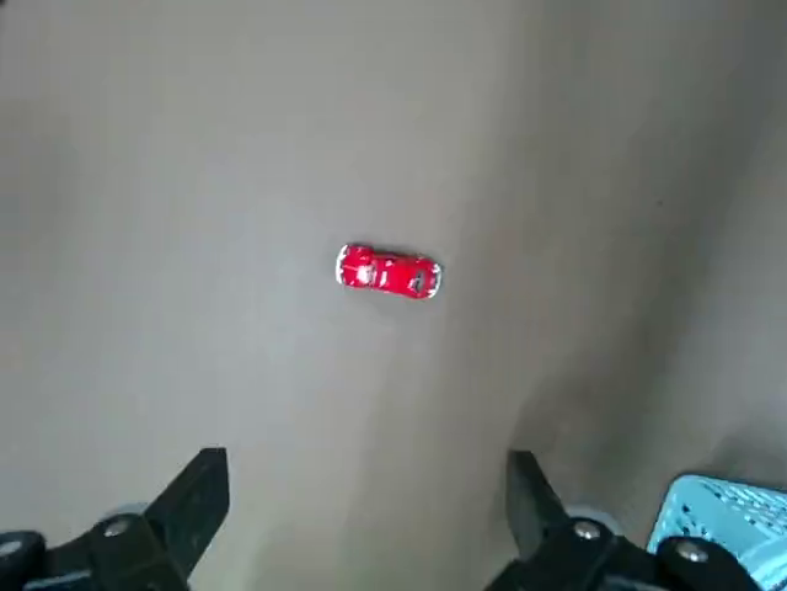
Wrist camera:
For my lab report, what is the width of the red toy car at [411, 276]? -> Around 0.042 meters
